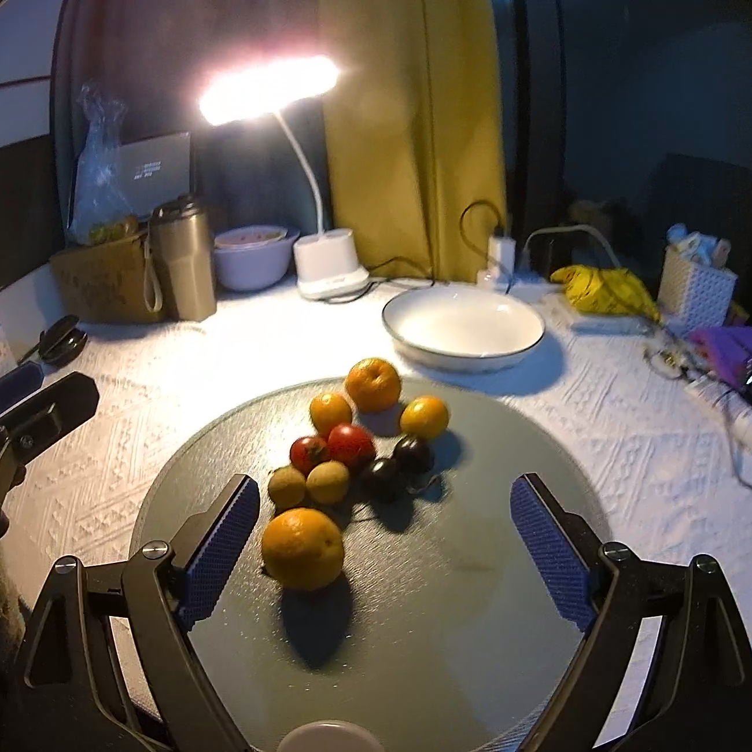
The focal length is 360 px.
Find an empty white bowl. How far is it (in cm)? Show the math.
Location: (463, 330)
Edge pixels: (385, 328), (545, 328)
Size in the image = 545 - 385 = 160 px
Real size ≈ 17.2 cm
Depth = focal length × real size / size in the image = 360 × 17.2 / 160 = 38.7 cm
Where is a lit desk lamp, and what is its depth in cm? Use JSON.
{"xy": [324, 260], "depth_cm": 50.2}
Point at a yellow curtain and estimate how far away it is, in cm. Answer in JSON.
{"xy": [417, 138], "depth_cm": 40.5}
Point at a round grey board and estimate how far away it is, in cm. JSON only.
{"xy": [447, 624], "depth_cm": 14.9}
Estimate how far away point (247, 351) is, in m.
0.373
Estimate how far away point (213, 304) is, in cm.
45.2
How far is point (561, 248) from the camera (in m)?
0.439
